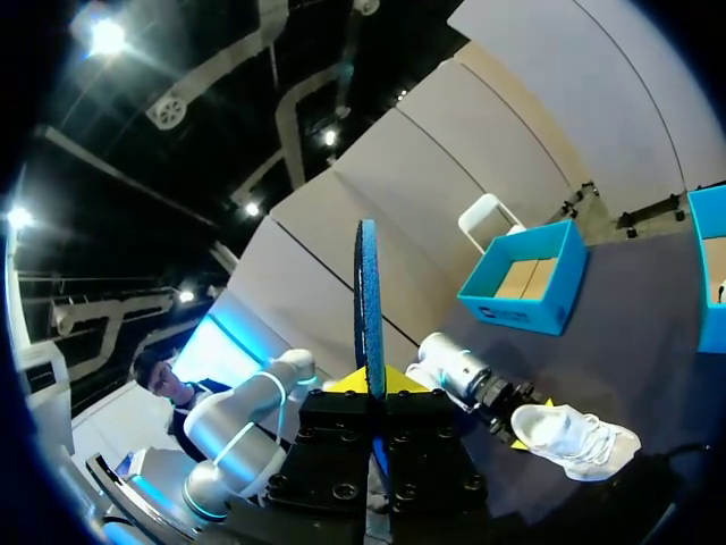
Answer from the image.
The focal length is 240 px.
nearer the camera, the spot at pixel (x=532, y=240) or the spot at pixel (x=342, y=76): the spot at pixel (x=532, y=240)
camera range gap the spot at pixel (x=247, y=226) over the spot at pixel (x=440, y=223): 3.04 m
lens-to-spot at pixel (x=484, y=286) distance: 0.83 m
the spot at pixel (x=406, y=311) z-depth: 1.83 m
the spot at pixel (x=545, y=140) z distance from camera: 1.57 m
